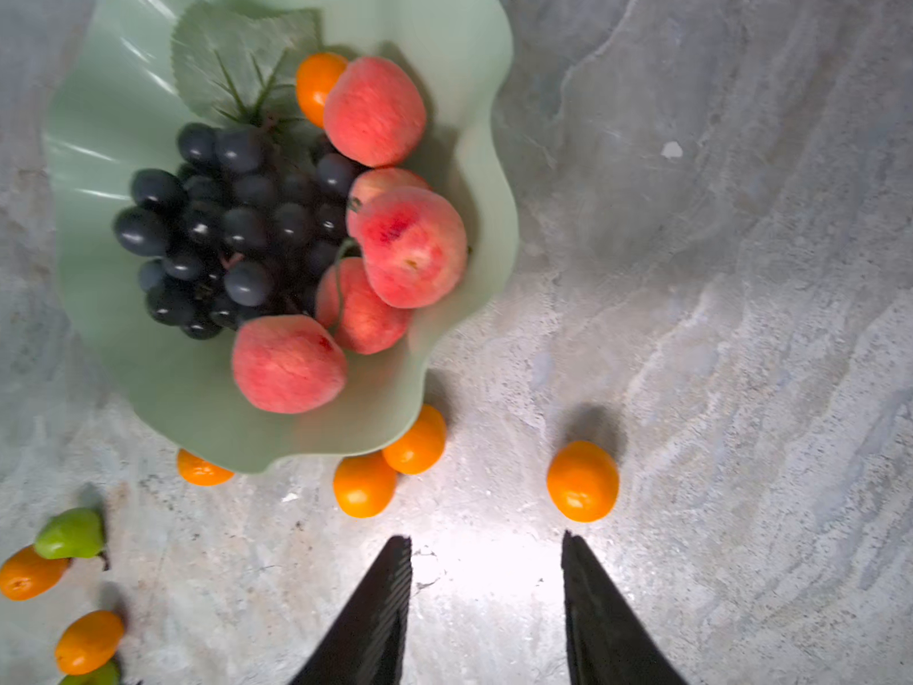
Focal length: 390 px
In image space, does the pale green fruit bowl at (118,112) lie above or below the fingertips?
above
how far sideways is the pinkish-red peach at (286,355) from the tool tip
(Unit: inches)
2.7 in left
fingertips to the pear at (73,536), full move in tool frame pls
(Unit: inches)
10.5 in left, 5.3 in down and 4.4 in forward
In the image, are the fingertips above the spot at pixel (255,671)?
yes
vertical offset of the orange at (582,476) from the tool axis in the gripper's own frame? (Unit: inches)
1.5 in down
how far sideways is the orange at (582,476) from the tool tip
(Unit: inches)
1.8 in right
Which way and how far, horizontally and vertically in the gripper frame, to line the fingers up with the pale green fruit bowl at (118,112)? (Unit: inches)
6.9 in left and 3.7 in up
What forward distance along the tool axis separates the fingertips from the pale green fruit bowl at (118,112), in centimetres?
15.4 cm
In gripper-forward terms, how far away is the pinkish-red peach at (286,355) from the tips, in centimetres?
5.9 cm
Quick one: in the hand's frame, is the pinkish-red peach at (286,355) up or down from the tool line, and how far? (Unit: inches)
0.8 in up
